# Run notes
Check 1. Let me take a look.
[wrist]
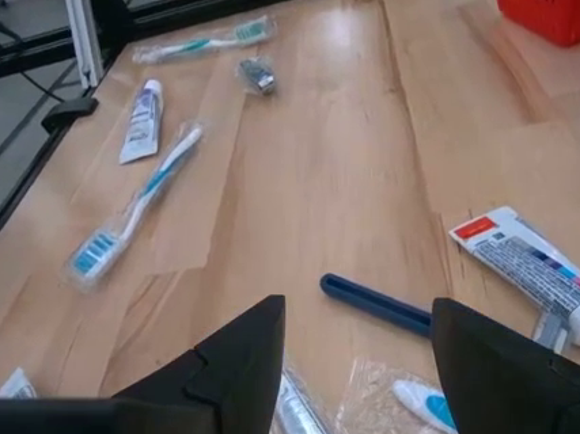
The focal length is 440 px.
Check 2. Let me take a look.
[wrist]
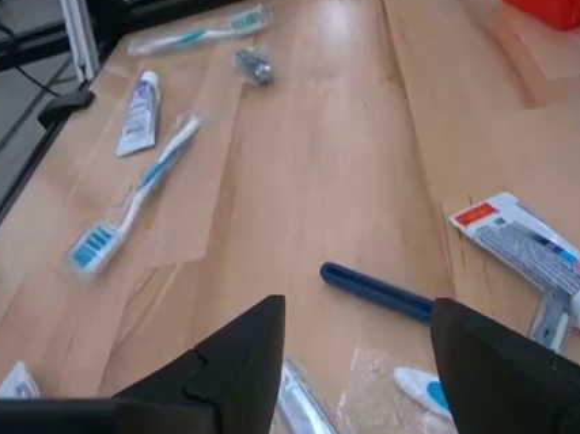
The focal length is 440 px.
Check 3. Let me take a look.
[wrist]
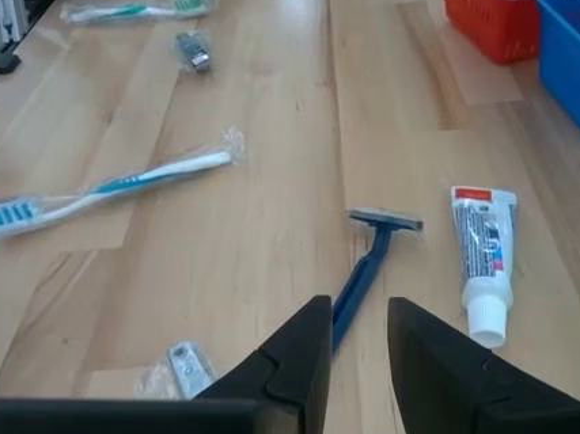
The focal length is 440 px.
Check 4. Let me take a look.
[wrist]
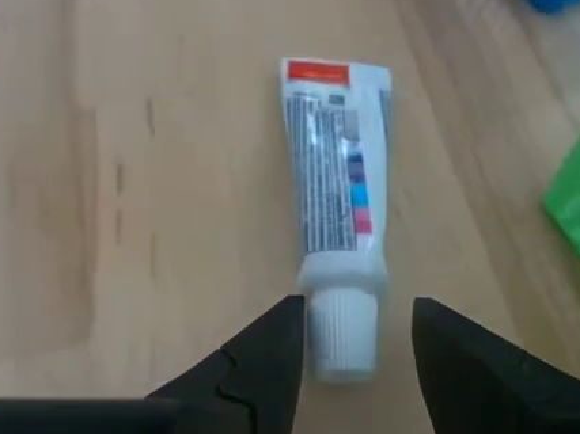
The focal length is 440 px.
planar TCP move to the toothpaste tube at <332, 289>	left by 9 millimetres, up by 9 millimetres
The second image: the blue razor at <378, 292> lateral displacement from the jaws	right by 15 millimetres
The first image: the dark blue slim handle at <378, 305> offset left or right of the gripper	right by 15 millimetres
